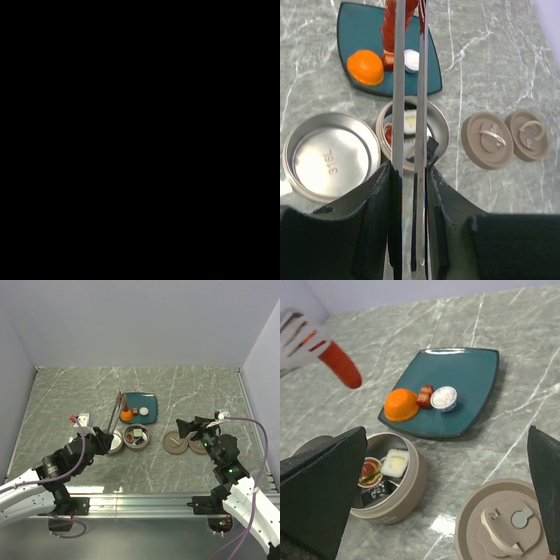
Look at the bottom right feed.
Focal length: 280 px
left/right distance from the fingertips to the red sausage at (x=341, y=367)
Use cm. 13.7 cm left.
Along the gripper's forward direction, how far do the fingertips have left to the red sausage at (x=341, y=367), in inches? 6.7 in.
